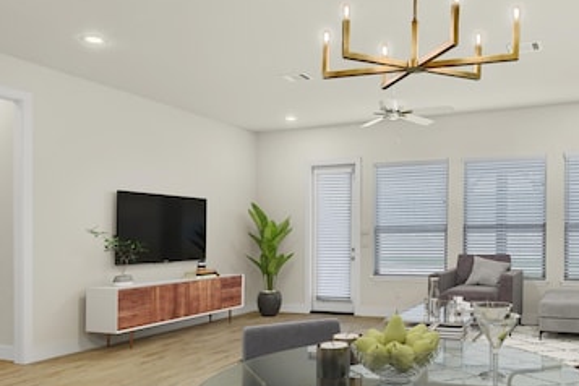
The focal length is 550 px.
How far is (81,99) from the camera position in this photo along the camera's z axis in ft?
19.5

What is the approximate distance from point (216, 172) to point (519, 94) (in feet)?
13.3

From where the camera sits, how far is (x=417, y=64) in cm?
242

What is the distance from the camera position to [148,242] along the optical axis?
6.48m

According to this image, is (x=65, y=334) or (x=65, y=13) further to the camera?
(x=65, y=334)

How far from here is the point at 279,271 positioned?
8.14 metres

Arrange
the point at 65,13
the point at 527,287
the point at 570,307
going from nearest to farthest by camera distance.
the point at 65,13, the point at 570,307, the point at 527,287

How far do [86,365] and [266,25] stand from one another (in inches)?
130

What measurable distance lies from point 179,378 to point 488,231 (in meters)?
4.22

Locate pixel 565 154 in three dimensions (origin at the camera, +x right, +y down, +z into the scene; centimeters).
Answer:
(335, -47, 626)

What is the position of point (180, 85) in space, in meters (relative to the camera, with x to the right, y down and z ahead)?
(-1.10, -1.12, 6.10)

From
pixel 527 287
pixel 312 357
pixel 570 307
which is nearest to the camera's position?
pixel 312 357

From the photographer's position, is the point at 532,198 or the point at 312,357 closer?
the point at 312,357

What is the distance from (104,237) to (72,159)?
2.83 feet

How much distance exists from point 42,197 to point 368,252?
400 centimetres

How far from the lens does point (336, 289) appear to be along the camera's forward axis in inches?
308

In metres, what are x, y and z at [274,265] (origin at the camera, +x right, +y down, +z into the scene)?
(-0.18, 1.02, 7.73)

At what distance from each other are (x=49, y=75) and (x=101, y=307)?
2247 millimetres

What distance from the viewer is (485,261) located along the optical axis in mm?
6188

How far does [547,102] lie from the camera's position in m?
6.29

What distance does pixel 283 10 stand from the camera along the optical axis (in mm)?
4004

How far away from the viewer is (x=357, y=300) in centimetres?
755

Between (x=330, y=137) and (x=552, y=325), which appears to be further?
(x=330, y=137)
